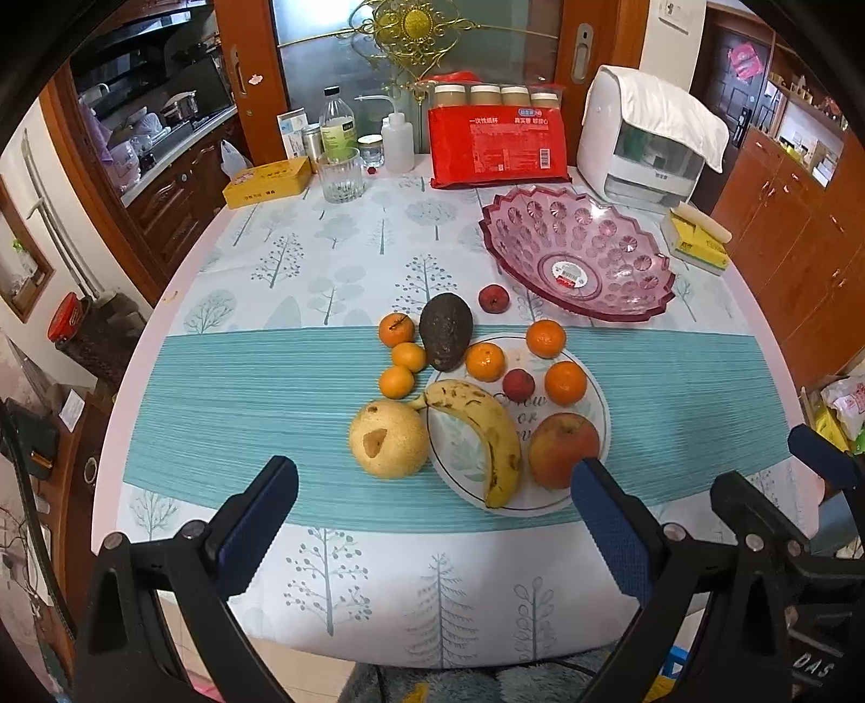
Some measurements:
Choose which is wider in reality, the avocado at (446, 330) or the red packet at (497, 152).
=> red packet
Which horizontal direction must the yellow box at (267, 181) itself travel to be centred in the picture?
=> right
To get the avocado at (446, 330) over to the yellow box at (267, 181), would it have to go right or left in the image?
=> left
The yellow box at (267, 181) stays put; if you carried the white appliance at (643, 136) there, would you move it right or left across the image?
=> left
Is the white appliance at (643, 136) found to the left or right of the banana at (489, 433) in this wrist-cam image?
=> right
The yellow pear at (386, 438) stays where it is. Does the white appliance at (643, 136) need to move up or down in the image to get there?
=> down
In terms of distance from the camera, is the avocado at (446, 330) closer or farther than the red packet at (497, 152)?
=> closer
